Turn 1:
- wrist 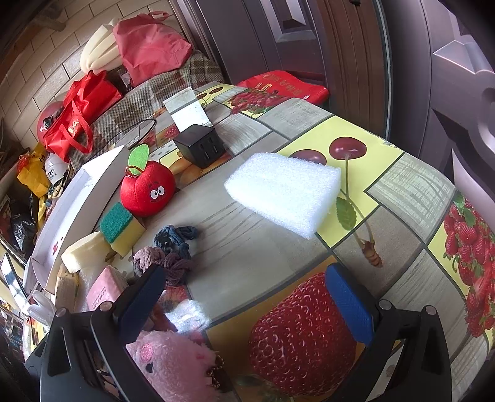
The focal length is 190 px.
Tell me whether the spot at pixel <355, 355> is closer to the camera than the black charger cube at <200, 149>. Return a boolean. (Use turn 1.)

True

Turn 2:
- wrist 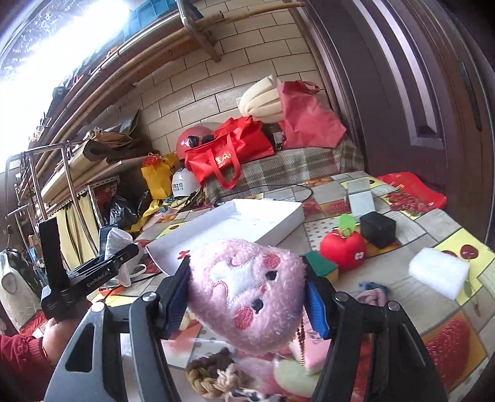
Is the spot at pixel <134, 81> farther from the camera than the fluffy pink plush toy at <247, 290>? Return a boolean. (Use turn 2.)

True

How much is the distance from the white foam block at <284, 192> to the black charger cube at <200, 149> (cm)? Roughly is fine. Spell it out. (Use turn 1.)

Thirteen centimetres

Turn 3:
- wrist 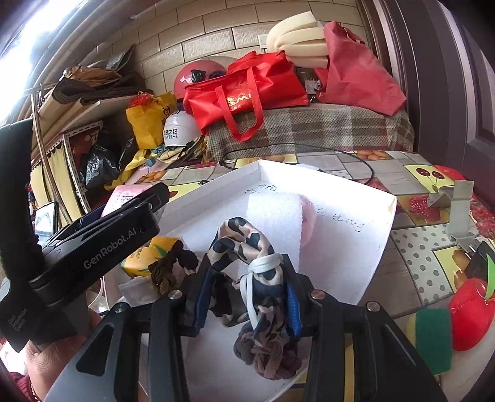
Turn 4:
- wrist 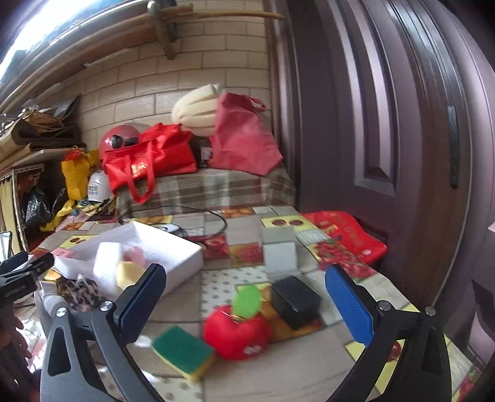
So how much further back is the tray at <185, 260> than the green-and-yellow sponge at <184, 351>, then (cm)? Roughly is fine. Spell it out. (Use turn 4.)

Fourteen centimetres

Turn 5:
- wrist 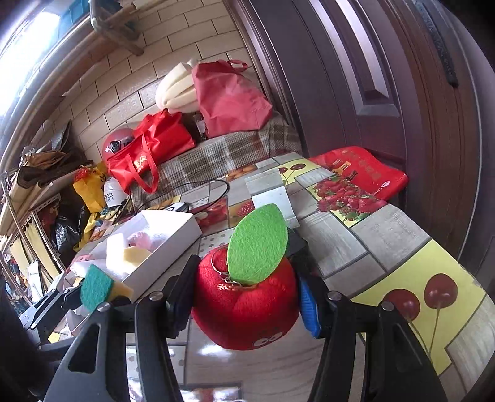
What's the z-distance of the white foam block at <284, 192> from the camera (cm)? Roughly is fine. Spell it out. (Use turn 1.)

Thirteen centimetres

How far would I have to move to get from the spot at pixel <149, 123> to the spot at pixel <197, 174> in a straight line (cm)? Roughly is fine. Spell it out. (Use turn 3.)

Forty-five centimetres

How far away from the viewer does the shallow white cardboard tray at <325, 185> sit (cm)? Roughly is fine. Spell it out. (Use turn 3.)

Twenty-five centimetres

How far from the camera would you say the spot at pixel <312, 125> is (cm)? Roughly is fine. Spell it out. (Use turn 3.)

Fifty-two centimetres

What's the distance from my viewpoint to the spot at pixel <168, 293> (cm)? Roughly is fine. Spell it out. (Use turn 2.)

Eight centimetres

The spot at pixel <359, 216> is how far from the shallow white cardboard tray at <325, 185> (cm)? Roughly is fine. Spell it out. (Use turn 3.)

Seven centimetres

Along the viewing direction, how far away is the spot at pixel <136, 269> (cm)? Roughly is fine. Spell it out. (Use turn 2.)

Forty-one centimetres

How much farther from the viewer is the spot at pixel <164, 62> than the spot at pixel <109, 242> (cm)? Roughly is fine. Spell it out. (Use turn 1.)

Thirty-one centimetres

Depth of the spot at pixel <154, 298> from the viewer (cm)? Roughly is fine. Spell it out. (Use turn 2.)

Seven centimetres

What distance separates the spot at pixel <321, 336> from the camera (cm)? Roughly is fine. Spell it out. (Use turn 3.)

Five centimetres

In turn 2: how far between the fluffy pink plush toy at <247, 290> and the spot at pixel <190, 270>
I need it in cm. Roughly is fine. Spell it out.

Four centimetres

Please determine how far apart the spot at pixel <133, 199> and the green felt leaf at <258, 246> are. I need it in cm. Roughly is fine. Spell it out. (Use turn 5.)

Eighty-three centimetres

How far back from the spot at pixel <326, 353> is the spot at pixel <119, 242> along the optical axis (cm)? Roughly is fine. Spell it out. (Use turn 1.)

Nine centimetres

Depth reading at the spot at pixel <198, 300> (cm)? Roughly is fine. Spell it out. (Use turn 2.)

Nine centimetres

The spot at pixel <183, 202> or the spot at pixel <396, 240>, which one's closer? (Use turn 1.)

The spot at pixel <396, 240>

